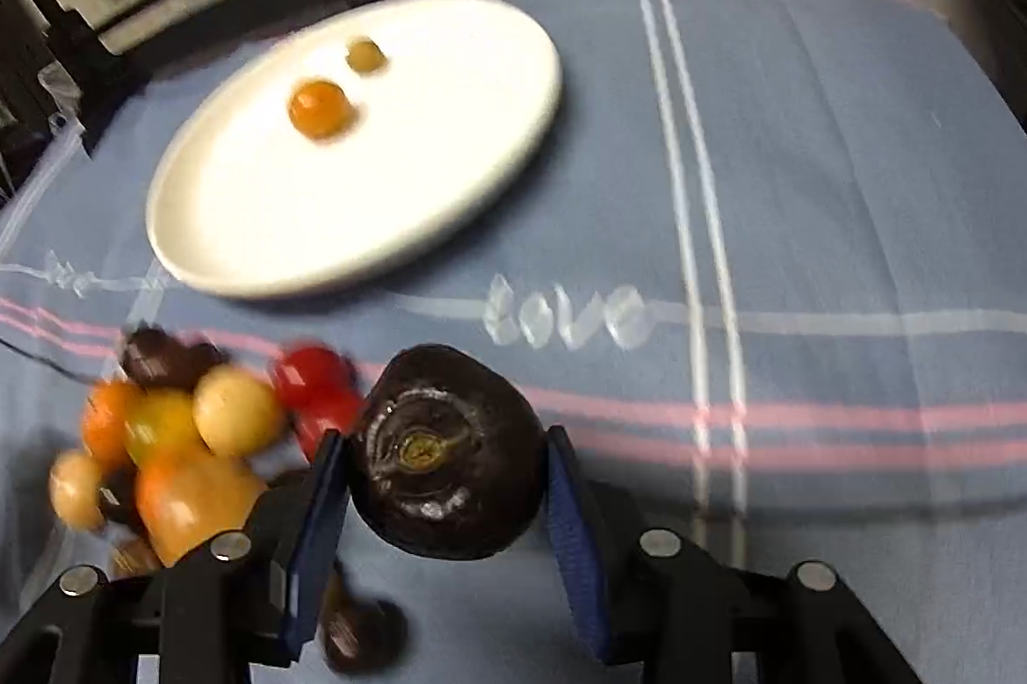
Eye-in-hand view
Should a person facing the camera turn left to look at the white oval plate at column 257, row 209?
[A] yes
[B] no
Answer: B
If this photo were rotated 180 degrees, would the white oval plate at column 257, row 209 end up right of centre?
[A] yes
[B] no
Answer: A
